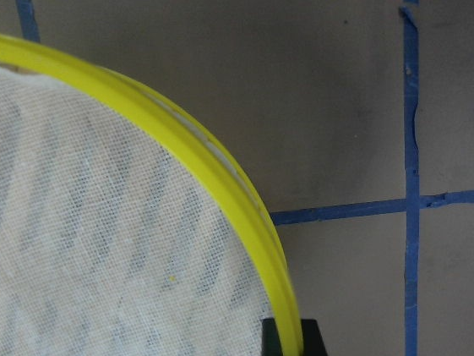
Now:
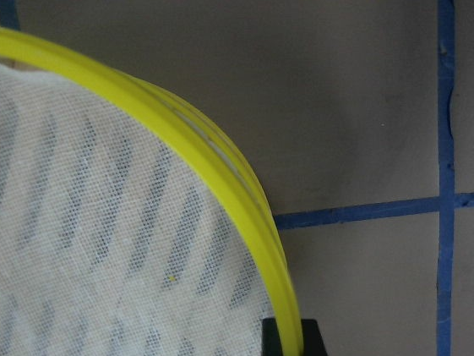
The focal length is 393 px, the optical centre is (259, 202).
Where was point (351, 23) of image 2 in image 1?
[328, 48]
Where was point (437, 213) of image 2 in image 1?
[404, 213]
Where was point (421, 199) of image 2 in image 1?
[389, 201]
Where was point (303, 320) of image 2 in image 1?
on the gripper
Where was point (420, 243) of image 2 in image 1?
[389, 239]
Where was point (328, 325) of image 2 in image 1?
[308, 310]
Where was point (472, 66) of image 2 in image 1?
[434, 85]
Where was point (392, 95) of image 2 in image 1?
[364, 110]
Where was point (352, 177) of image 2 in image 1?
[329, 181]
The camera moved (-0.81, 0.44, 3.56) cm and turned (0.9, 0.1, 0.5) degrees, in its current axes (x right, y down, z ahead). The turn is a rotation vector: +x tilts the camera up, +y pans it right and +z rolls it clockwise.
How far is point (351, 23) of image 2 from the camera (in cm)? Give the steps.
In image 1: (328, 48)
Lens distortion: small
With the camera's turn undone = (328, 48) rotated by (-0.9, -0.1, -0.5) degrees = (326, 55)
Disparity in y = 55 - 23 = 32 px
Pixels from centre = 55 - 202 = -147 px
Depth = (focal length · move down - pixels from centre · move ahead) / disparity = (393 · 0.44 - (-147) · 3.56) / 32 = (172.92 - (-523.32)) / 32 = 696.24 / 32 = 21.8 cm
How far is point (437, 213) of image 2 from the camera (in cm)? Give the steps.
In image 1: (404, 213)
Lens distortion: small
With the camera's turn undone = (404, 213) rotated by (-0.9, -0.1, -0.5) degrees = (403, 218)
Disparity in x = 403 - 437 = -34 px
Pixels from centre = 403 - 259 = 144 px
Depth = (focal length · move right - pixels from centre · move ahead) / disparity = (393 · (-0.81) - 144 · 3.56) / (-34) = (-318.33 - 512.64) / (-34) = -830.97 / (-34) = 24.4 cm
